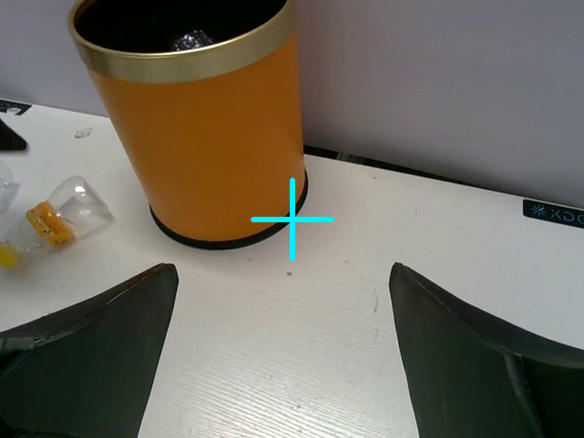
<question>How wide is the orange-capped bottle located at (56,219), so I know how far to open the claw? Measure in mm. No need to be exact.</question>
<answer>~65mm</answer>
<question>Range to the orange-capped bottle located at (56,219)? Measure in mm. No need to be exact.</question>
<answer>~522mm</answer>
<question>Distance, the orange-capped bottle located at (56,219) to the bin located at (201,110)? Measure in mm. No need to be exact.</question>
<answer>~284mm</answer>
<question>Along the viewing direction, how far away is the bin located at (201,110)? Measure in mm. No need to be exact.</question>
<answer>~377mm</answer>
